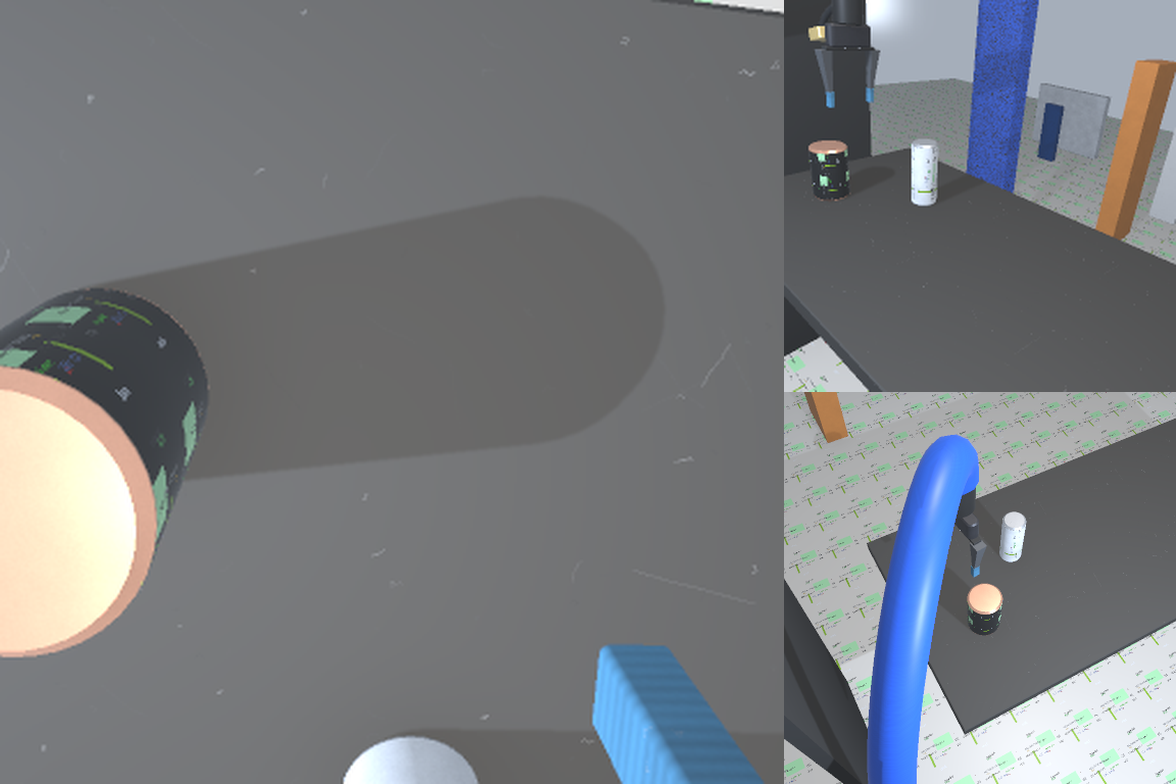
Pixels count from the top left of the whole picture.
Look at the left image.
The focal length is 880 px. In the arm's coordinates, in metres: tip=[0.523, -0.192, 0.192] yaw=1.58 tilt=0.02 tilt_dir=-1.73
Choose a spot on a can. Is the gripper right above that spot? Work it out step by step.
Can: at (30, 474)
Spot straight below the gripper: (307, 362)
Gap right in the picture ≈ -0.062 m
Gap up in the picture ≈ 0.002 m
Picture right, in the arm's axes = (cos(yaw), sin(yaw)) = (cos(1.58), sin(1.58)) = (-0.009, 1.000)
Picture up, in the arm's axes = (-sin(yaw), cos(yaw)) = (-1.000, -0.009)
Move = gap right * picture right + gap up * picture up = -0.062 * (-0.009, 1.000) + 0.002 * (-1.000, -0.009) = (-0.001, -0.062) m
New position = tip + move = (0.523, -0.192) + (-0.001, -0.062) = (0.522, -0.254) m
Length of the move = sqrt((-0.001)^2 + (-0.062)^2) = 0.062 m
Lined up (within 0.02 m)? 0.062 >= 0.02, so no
